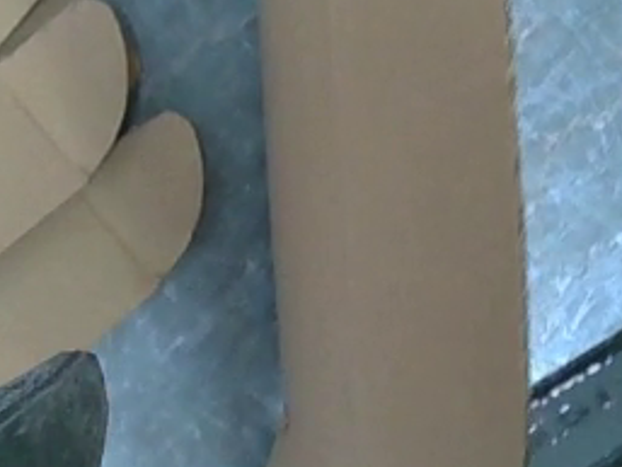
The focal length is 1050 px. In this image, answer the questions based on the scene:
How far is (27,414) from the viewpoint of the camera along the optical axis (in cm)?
12.1

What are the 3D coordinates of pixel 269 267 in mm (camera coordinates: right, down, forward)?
(-16, 15, 453)

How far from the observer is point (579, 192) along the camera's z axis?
47.5 centimetres

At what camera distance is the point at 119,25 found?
1.365ft

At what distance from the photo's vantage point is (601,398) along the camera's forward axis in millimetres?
473

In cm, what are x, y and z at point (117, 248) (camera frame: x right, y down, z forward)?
(-7.8, 0.6, 43.8)

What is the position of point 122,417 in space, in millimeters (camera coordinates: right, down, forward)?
(-77, 76, 442)

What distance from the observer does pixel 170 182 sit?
0.437 metres

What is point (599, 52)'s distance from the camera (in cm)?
47.8

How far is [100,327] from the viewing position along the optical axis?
1.430 ft

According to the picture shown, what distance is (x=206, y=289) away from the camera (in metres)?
0.448

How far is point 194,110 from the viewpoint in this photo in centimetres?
45.0
